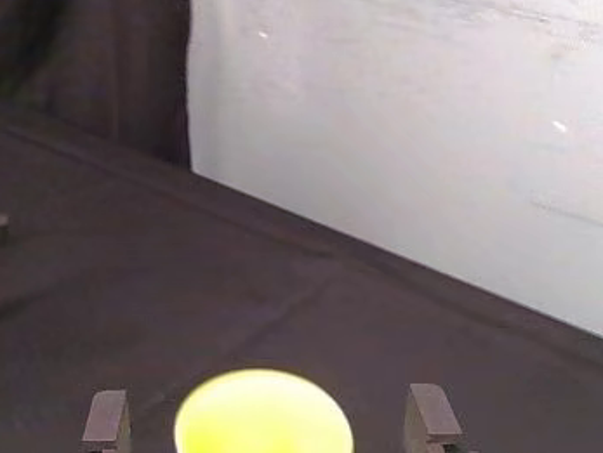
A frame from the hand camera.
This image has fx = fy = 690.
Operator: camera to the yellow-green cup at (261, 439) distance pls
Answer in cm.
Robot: ~26cm
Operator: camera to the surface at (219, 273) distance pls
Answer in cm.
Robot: ~51cm
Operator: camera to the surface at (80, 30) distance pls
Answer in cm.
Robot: ~88cm
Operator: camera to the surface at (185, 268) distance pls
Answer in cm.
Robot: ~52cm
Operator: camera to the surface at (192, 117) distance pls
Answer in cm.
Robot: ~106cm
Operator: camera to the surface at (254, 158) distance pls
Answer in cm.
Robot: ~100cm
